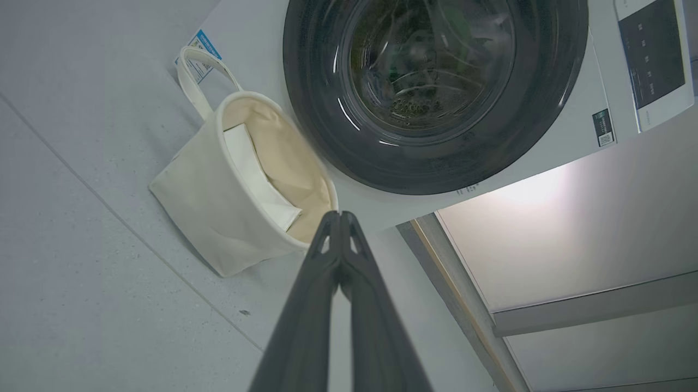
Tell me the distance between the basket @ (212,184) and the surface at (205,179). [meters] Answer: approximately 0.016 m
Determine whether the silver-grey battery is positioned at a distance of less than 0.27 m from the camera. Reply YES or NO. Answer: There isn't a silver-grey battery in this view.
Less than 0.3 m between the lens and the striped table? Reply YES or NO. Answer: No striped table in view, so I can't say.
